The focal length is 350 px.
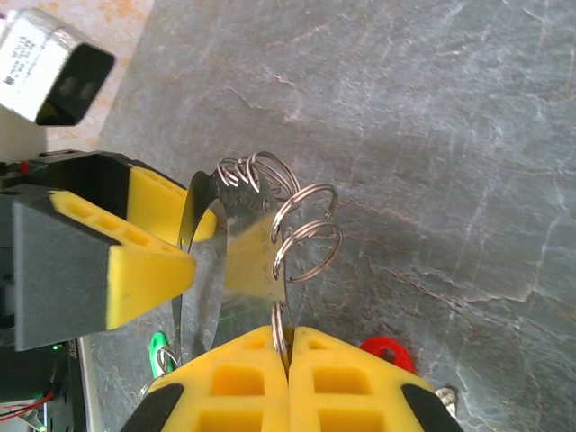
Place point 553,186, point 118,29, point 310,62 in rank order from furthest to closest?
point 118,29, point 310,62, point 553,186

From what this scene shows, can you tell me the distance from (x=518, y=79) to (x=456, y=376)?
0.099 metres

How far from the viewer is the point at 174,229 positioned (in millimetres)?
221

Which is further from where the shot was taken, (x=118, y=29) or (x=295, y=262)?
(x=118, y=29)

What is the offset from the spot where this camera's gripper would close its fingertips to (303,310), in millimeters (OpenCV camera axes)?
(5, 9, 68)

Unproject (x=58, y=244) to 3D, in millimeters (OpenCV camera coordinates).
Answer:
(-83, 11, 124)

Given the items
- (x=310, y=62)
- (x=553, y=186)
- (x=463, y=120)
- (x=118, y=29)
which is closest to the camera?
(x=553, y=186)

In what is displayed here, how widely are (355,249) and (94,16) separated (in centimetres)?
55.6

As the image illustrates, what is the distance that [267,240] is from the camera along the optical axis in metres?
0.116

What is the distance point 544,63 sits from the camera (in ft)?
0.368

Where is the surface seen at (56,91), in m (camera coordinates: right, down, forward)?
(-0.104, -0.054, 0.153)

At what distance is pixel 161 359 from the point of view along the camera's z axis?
9.32 inches

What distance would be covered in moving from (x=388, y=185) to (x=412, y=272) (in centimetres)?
3.6

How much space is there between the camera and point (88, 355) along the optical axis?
0.339 m

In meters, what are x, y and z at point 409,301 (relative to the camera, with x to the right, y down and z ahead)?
(0.043, 0.032, 0.126)

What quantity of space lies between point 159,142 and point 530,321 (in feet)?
1.056

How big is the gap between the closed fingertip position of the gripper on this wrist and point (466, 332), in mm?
58

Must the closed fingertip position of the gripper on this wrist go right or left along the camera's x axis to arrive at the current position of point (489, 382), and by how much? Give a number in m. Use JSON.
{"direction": "right", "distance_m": 0.058}

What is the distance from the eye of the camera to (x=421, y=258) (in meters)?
0.127

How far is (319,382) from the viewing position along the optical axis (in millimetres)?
70

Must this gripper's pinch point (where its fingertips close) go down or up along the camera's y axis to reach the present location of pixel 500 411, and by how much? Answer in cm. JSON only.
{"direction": "down", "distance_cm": 2.2}

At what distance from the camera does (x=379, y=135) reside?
0.153 meters

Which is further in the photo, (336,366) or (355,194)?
(355,194)

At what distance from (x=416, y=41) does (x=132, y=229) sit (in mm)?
144

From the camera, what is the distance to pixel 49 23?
14.4 cm

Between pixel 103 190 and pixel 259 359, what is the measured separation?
182 mm

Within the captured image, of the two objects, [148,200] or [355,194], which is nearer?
[355,194]
